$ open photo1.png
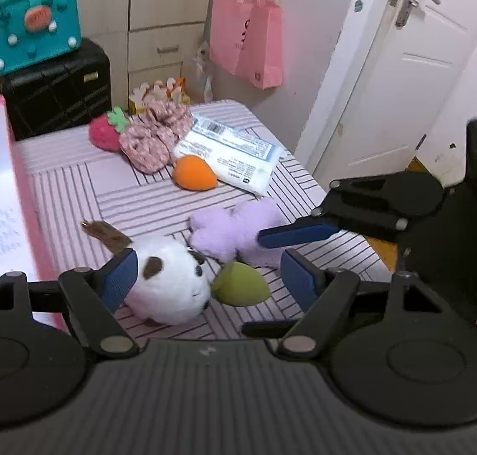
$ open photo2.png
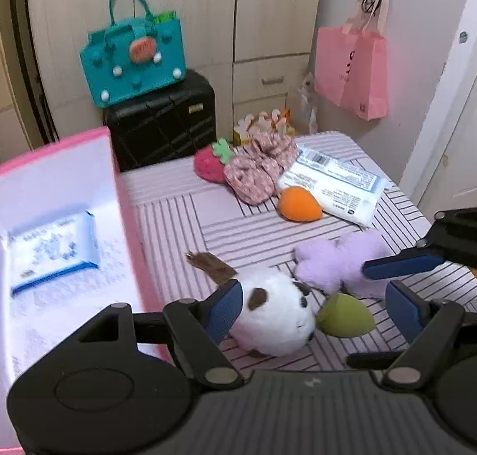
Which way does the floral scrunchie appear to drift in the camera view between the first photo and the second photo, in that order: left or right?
right
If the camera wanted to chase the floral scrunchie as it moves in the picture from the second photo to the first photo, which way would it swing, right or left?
left
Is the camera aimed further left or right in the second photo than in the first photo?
left
